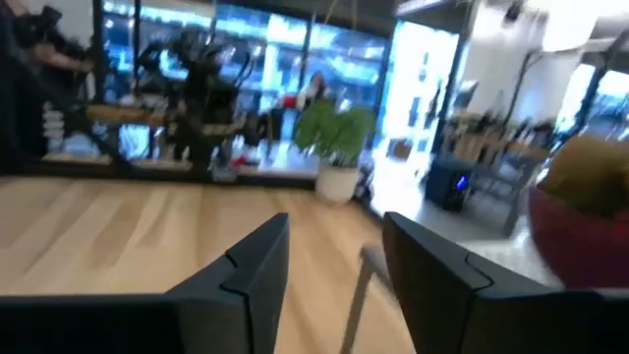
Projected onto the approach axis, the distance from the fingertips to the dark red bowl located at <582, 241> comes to 0.066 meters.
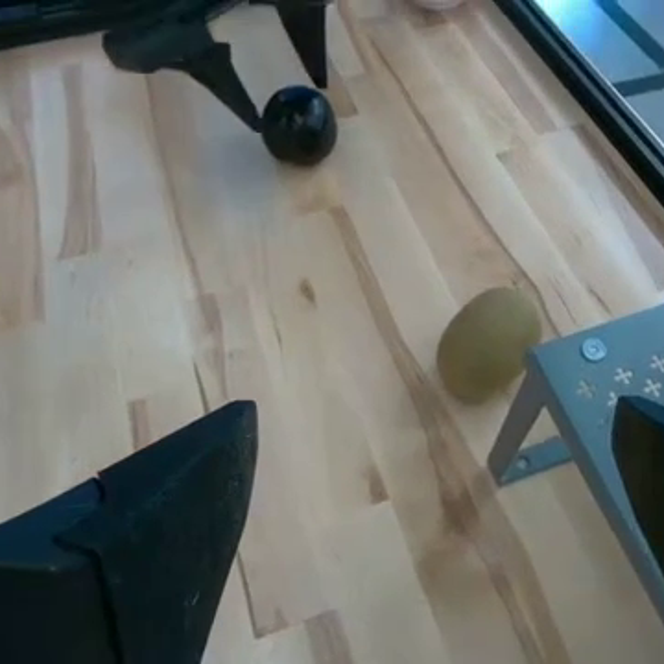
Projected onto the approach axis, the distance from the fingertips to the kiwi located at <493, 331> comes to 0.225 meters.
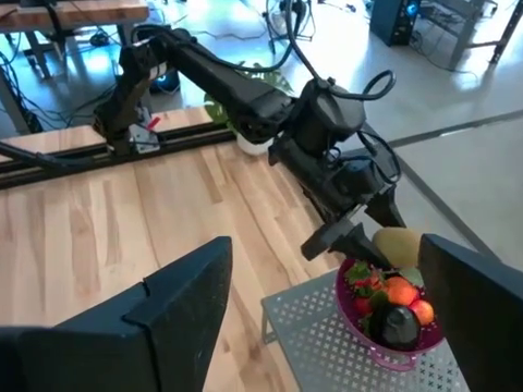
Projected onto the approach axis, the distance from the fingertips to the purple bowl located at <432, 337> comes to 0.240 meters.
